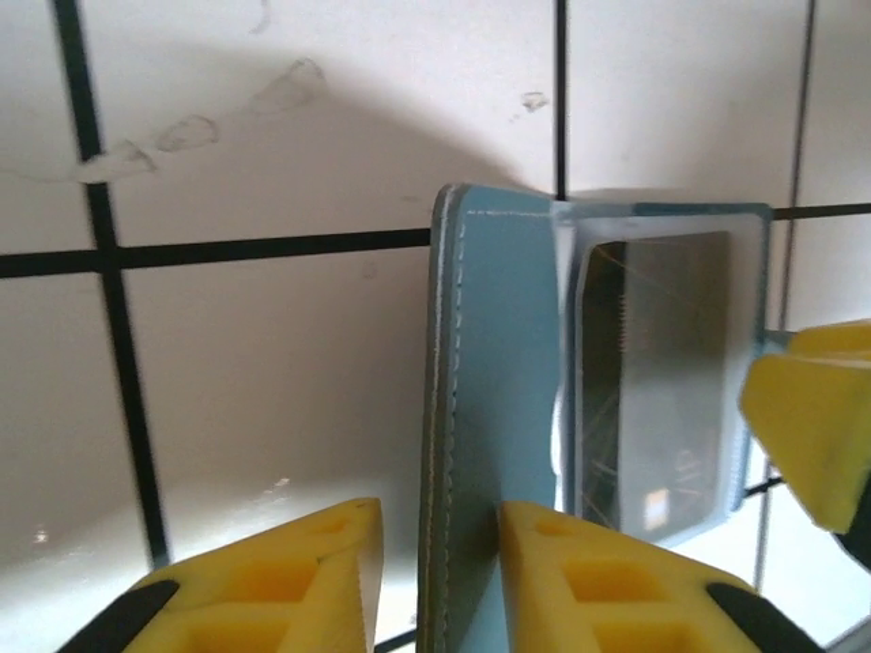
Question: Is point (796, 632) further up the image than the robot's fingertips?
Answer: no

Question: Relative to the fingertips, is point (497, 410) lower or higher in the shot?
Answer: higher

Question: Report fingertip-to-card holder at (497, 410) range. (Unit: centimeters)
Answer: 2.2

